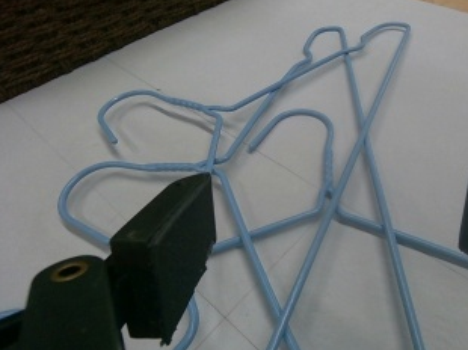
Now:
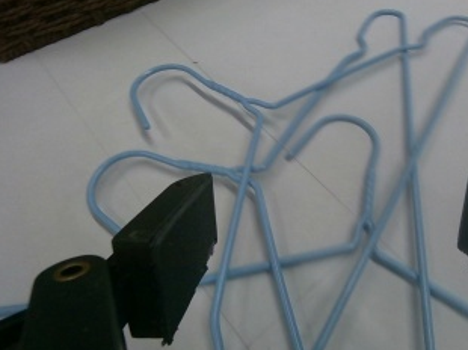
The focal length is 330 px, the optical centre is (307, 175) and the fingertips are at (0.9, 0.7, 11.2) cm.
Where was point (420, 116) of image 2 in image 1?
[367, 102]
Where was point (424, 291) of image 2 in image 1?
[391, 241]
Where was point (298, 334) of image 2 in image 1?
[274, 297]
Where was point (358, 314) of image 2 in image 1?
[331, 270]
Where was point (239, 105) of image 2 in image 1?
[200, 114]
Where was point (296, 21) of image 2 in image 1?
[247, 45]
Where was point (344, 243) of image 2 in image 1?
[310, 210]
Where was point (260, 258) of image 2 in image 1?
[231, 235]
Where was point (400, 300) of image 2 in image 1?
[370, 252]
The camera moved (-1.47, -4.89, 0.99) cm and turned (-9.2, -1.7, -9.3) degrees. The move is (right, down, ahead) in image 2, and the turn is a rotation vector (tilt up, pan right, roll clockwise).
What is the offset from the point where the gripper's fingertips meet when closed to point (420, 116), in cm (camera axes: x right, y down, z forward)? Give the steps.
Match in image 1: (367, 102)
Lens distortion: small
Corrected for the turn = (367, 102) rotated by (9.2, 1.7, 9.3) degrees = (396, 56)
Shift in y = 56 − 116 = -60 px
Pixels from centre = 56 − 175 = -119 px
Depth = (focal length × move down − pixels from centre × move ahead) / shift = (330 × (-4.89) − (-119) × 0.99) / (-60) = (-1613.7 − (-117.81)) / (-60) = -1495.89 / (-60) = 24.9 cm
Right of the camera = (x − centre x) × depth / focal length = (420 − 307) × 24.9 / 330 = 8.5 cm
Down from the camera = (y − centre y) × depth / focal length = (116 − 175) × 24.9 / 330 = -4.5 cm
Offset = (right, down, depth) − fingertips = (8.5, -4.5, 24.9) − (0.9, 0.7, 11.2) = (7.6, -5.2, 13.7) cm
Between the fingers? no
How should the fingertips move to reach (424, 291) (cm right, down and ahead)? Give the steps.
Match in image 1: (391, 241)
Lens distortion: small
Corrected for the turn = (391, 241) rotated by (9.2, 1.7, 9.3) degrees = (392, 201)
Shift in y = 201 − 291 = -90 px
Pixels from centre = 201 − 175 = 26 px
Depth = (focal length × move down − pixels from centre × move ahead) / shift = (330 × (-4.89) − 26 × 0.99) / (-90) = (-1613.7 − 25.74) / (-90) = -1639.44 / (-90) = 18.2 cm
Right of the camera = (x − centre x) × depth / focal length = (424 − 307) × 18.2 / 330 = 6.5 cm
Down from the camera = (y − centre y) × depth / focal length = (291 − 175) × 18.2 / 330 = 6.4 cm
Offset = (right, down, depth) − fingertips = (6.5, 6.4, 18.2) − (0.9, 0.7, 11.2) = (5.6, 5.7, 7.0) cm
Between the fingers? no
